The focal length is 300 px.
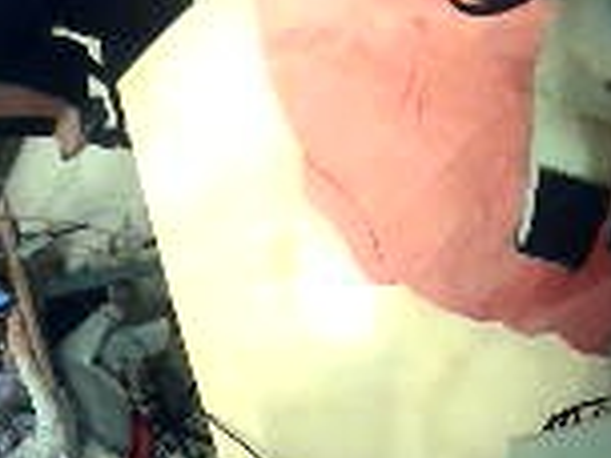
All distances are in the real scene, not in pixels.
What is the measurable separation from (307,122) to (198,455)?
1970 mm

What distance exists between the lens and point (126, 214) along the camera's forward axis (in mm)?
1578

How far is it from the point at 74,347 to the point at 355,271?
101.2 centimetres

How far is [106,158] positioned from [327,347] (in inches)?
75.12

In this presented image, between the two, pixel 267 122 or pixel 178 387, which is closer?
pixel 267 122

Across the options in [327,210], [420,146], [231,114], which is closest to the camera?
[420,146]

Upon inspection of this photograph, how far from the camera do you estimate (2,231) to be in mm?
745

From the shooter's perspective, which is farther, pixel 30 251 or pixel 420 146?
pixel 30 251

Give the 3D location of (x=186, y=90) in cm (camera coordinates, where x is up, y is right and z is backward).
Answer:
(22.3, -17.1, -42.2)

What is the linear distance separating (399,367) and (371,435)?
0.106 metres

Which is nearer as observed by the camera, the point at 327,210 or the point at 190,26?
the point at 327,210

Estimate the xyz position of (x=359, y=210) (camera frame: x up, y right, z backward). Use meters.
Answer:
(0.019, 0.057, -0.326)

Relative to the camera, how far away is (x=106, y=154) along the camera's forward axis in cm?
162.5

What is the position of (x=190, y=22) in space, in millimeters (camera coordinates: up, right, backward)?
(342, -158, -407)

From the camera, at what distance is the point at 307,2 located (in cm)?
31.7

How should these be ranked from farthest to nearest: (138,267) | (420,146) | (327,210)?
1. (138,267)
2. (327,210)
3. (420,146)

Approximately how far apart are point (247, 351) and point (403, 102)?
1.215 ft

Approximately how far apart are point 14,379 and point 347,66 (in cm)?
143.5

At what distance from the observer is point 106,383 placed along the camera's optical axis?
84.8cm

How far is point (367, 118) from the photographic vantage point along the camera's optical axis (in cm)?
30.8

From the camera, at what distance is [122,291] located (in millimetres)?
1533

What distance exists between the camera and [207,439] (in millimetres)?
1323

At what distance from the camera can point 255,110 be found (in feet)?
1.255
